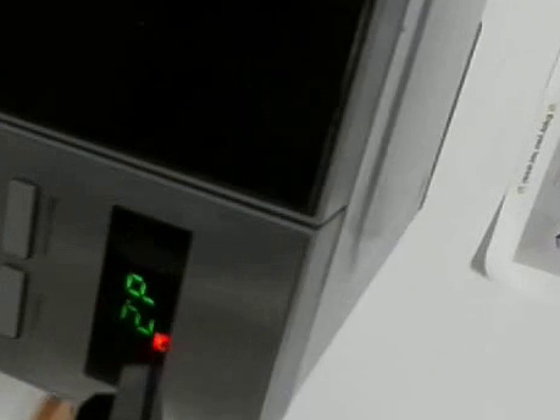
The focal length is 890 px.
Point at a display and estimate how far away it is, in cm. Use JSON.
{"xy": [148, 246], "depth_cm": 24.4}
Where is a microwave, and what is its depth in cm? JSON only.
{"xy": [44, 87], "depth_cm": 24.3}
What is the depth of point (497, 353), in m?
0.70
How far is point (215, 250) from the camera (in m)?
0.24
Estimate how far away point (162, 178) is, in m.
0.24
